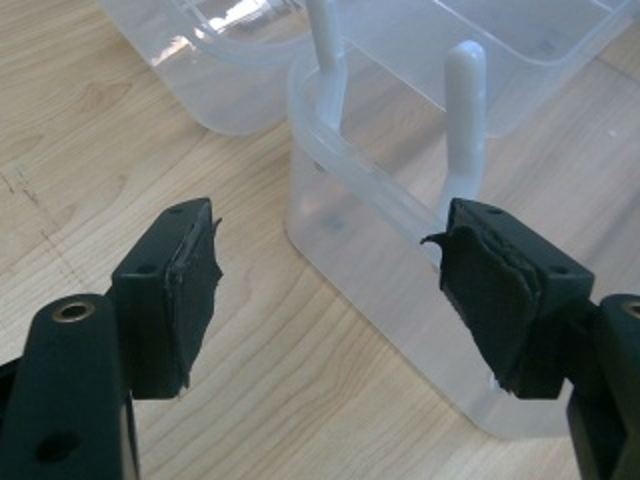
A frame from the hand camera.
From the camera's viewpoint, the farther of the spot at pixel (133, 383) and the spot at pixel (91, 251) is the spot at pixel (91, 251).
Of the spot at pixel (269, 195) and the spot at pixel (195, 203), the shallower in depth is the spot at pixel (195, 203).
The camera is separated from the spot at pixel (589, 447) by 68 millimeters.
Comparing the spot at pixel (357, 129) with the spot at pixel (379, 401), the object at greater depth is the spot at pixel (357, 129).
